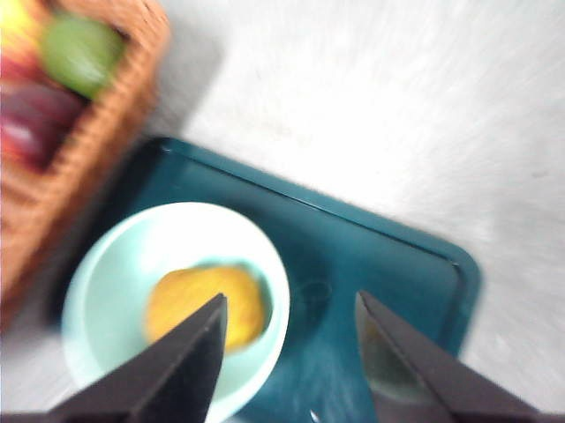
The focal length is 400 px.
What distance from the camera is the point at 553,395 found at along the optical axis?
0.790 ft

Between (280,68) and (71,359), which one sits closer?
(71,359)

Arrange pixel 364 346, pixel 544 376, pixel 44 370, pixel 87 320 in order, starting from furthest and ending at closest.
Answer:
pixel 44 370
pixel 544 376
pixel 87 320
pixel 364 346

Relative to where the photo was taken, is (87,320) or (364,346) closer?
(364,346)

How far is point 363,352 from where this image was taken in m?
0.11

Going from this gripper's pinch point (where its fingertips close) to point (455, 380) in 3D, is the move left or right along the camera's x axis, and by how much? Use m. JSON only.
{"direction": "right", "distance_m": 0.030}

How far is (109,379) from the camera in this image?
7.7cm

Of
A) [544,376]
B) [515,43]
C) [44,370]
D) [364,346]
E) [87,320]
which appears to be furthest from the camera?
[515,43]

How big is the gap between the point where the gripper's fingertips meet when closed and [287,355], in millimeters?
149

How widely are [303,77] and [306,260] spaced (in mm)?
150

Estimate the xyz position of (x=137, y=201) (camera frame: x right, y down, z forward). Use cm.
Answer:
(-11.4, -0.7, 29.9)

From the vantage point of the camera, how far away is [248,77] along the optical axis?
12.84 inches

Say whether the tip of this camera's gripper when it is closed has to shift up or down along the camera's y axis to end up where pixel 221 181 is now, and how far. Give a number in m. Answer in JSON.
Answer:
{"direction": "up", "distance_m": 0.051}

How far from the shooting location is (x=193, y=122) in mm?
318

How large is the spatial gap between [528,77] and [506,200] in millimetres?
103

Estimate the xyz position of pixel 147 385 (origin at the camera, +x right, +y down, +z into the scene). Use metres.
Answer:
(-0.026, 0.033, 0.074)

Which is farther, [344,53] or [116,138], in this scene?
[344,53]

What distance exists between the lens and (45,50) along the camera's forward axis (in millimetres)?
269

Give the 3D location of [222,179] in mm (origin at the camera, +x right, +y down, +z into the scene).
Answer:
(-51, -23, 299)

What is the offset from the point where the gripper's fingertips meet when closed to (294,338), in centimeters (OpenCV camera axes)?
(0.2, 5.4, 13.7)

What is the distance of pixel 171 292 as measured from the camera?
0.23 m

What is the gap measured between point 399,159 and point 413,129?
0.087 ft

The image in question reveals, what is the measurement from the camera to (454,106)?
30.4 cm

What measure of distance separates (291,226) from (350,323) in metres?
0.08

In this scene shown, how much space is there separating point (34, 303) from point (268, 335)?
6.99 inches

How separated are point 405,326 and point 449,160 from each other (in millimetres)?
222

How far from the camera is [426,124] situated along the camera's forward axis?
0.30m
